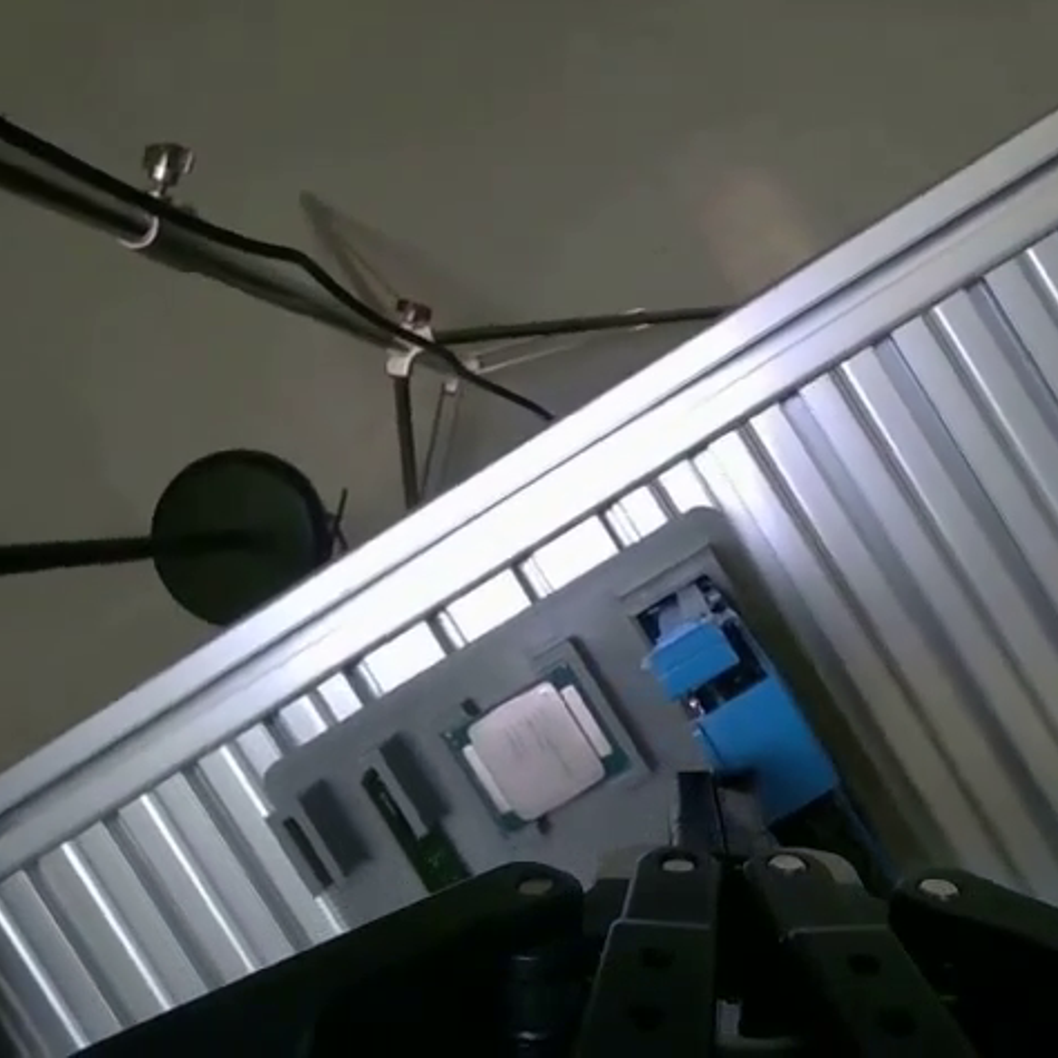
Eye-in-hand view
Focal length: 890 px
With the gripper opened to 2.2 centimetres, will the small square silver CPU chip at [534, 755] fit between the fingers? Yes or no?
No.
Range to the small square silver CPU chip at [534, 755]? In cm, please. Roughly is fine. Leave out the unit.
33
